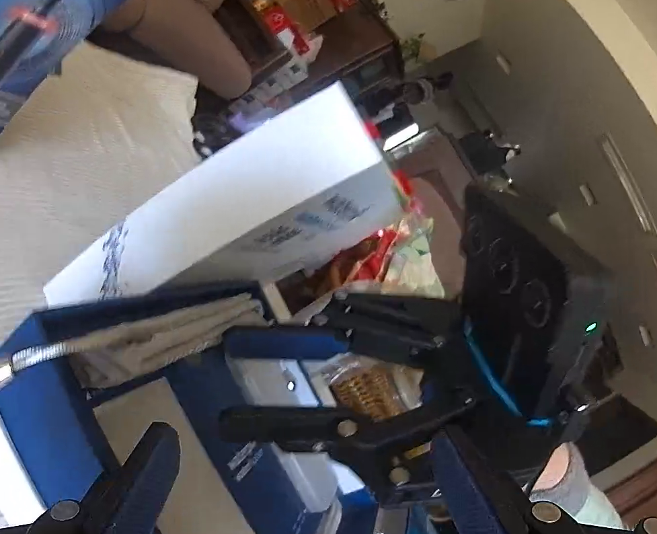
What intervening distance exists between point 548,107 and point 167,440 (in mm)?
3906

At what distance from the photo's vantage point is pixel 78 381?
12.0 centimetres

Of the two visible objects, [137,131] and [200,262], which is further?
[137,131]

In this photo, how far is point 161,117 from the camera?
49.9 cm

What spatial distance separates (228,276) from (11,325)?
0.13 meters

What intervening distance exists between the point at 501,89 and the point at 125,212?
4.31m

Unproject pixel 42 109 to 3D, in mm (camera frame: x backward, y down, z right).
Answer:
(-277, -145, -242)

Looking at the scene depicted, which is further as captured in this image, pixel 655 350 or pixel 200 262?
pixel 655 350

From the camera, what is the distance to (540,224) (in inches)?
5.93

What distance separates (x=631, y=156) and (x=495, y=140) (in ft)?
4.02

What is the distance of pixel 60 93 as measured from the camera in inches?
12.29

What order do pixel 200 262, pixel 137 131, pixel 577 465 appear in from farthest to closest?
pixel 137 131 → pixel 577 465 → pixel 200 262

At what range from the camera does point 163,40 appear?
0.96 meters

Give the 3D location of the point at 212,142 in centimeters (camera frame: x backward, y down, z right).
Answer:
(-59.4, -19.3, -17.4)

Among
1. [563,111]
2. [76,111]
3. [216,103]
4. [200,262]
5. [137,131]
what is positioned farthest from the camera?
[563,111]

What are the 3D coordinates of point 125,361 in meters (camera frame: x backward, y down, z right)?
(-0.126, 0.031, -0.069)

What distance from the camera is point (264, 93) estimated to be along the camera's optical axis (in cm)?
205.7

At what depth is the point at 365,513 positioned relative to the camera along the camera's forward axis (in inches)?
10.31

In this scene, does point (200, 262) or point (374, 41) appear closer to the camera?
point (200, 262)

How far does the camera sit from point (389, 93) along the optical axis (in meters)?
3.09

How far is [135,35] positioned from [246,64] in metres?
0.56

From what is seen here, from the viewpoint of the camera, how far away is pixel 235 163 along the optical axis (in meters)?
0.18
